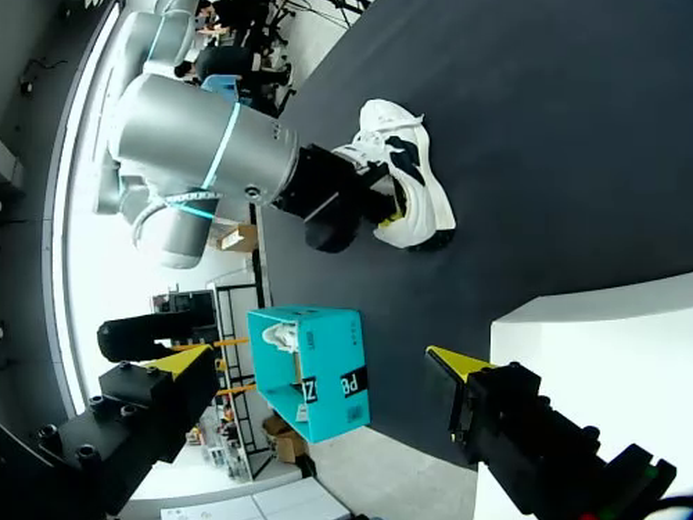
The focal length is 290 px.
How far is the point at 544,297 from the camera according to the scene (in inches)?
11.88

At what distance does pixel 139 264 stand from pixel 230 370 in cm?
167.4

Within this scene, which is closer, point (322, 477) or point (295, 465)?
point (322, 477)

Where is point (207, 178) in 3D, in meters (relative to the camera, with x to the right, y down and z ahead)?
(-0.132, -0.077, 0.249)

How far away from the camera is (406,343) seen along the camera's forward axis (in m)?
0.531

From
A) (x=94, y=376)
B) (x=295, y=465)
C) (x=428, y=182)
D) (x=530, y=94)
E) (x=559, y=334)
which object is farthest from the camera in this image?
(x=295, y=465)

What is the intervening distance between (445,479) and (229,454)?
258.8 cm

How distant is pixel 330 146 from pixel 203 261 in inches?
115.98

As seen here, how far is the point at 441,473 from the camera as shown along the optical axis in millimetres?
1328

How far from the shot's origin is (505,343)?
0.741 ft

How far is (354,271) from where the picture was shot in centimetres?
65.6

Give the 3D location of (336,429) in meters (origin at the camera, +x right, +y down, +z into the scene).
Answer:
(-0.015, 0.379, 0.578)

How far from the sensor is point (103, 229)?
248.7 cm

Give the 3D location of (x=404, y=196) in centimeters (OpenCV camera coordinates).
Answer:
(8.4, -9.1, 41.0)

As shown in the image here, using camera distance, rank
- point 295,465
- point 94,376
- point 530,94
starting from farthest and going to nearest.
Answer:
point 295,465, point 94,376, point 530,94

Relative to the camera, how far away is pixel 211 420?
2.834 m

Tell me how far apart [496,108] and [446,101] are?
94 millimetres

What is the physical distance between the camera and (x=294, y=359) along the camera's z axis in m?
0.963

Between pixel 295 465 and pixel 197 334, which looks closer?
pixel 197 334

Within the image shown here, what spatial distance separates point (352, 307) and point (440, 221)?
319mm

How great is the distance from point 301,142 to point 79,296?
10.792 ft

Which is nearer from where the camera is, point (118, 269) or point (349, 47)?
point (349, 47)

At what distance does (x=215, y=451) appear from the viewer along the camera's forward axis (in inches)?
107.43
